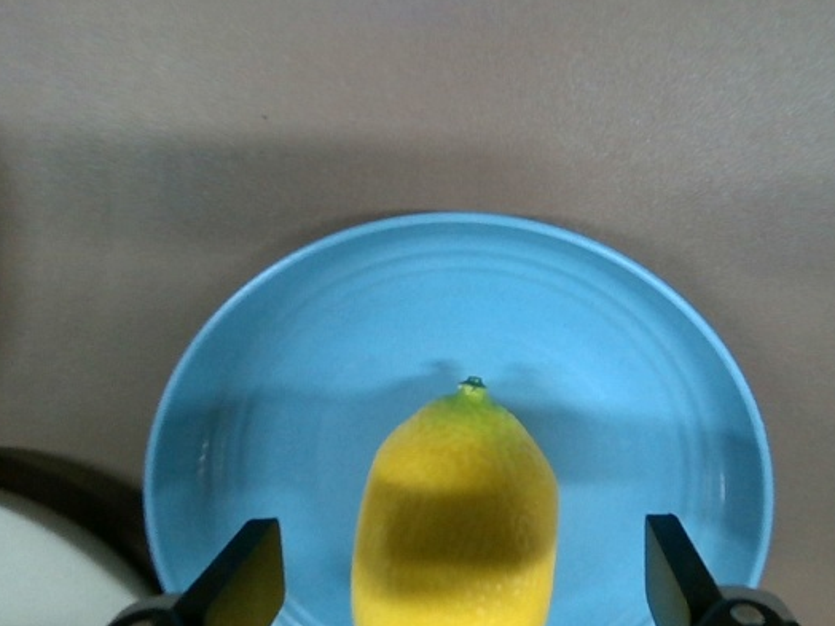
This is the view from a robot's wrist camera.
The vertical component of the blue plate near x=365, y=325's offset from the gripper axis, in the wrist image, is 4.8 centimeters up.
Measured left/right from the fingertips, the lemon sits 0.1 centimeters to the left.
The left/right gap between the gripper fingers and the blue plate measures 3.2 centimeters to the left.
